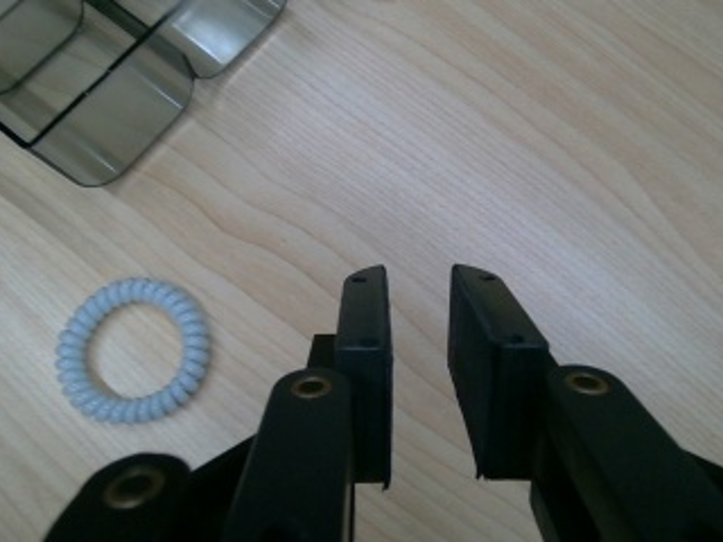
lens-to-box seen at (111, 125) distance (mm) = 174
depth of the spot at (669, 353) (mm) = 190
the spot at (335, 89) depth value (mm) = 211
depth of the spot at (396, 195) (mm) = 201
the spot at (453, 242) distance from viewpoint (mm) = 197
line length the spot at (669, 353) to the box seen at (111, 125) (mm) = 226
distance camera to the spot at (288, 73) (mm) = 212
